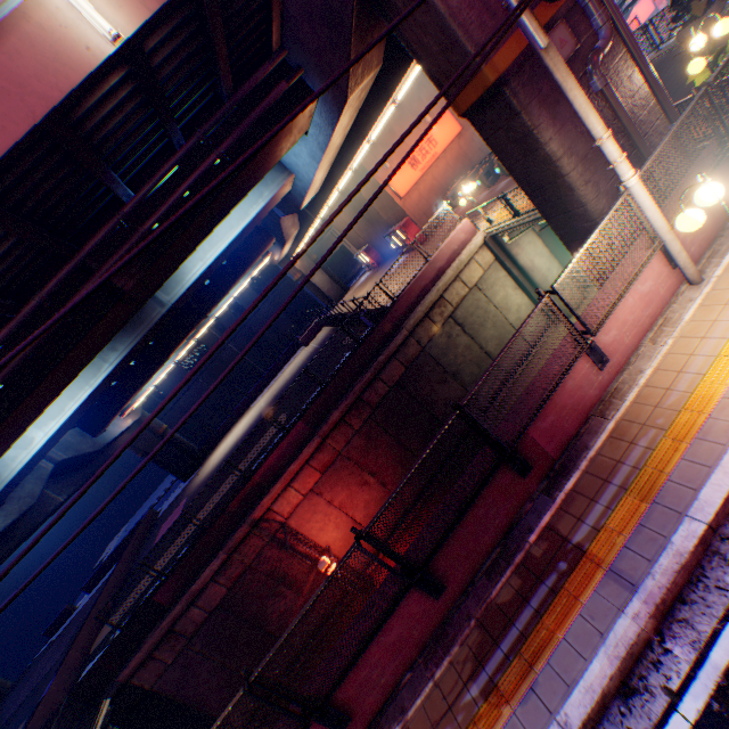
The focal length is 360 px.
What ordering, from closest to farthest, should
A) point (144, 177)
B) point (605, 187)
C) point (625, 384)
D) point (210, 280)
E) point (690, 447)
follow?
1. point (690, 447)
2. point (625, 384)
3. point (605, 187)
4. point (144, 177)
5. point (210, 280)

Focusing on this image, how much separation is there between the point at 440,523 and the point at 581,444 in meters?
2.72

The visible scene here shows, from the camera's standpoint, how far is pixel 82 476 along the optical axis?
2178 cm

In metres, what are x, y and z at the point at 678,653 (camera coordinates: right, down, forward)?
(3.28, 3.01, 3.80)

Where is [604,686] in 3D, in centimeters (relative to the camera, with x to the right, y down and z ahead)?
(257, 345, 391)

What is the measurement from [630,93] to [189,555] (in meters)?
19.9

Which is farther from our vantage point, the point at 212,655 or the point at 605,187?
the point at 212,655

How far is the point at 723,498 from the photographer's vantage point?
4.20 m

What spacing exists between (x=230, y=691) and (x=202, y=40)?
73.7 feet

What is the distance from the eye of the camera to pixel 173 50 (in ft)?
22.6

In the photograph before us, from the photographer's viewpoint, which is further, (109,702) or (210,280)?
(210,280)

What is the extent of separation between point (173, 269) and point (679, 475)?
1208cm

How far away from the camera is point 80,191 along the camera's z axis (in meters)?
7.54

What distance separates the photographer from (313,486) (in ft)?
52.3

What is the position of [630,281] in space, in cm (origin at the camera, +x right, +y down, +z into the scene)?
(439, -136, 601)

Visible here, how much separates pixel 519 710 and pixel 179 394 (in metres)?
46.4

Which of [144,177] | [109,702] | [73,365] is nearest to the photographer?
[144,177]

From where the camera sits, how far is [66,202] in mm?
7484

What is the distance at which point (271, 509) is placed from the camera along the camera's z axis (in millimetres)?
15477

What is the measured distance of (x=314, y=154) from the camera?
12383mm

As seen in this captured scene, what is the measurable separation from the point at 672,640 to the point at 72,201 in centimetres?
1183

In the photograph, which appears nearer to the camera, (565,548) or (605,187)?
(565,548)

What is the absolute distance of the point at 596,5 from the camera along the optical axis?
6891 mm
